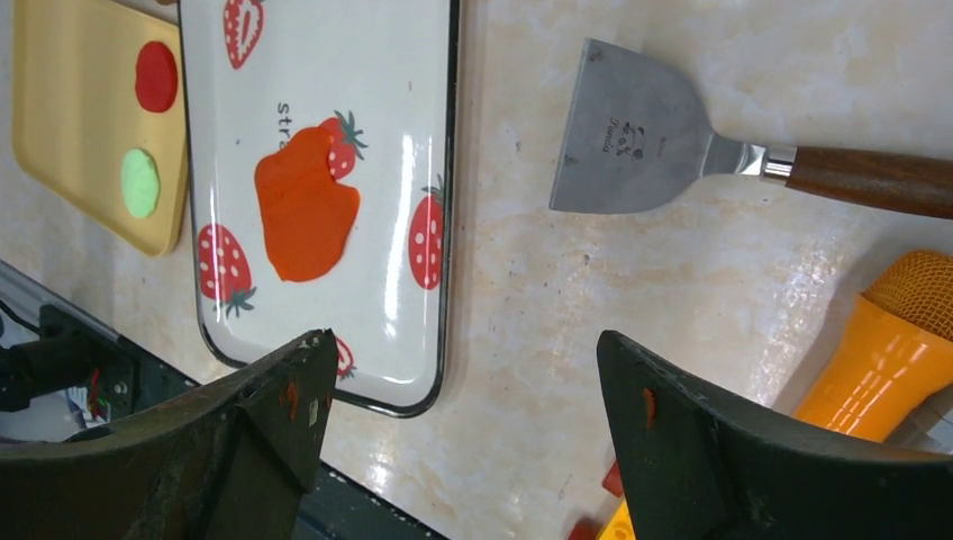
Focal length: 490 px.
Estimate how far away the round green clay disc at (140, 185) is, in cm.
49.0
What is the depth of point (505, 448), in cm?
34.8
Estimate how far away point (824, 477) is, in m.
0.053
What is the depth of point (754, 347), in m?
0.268
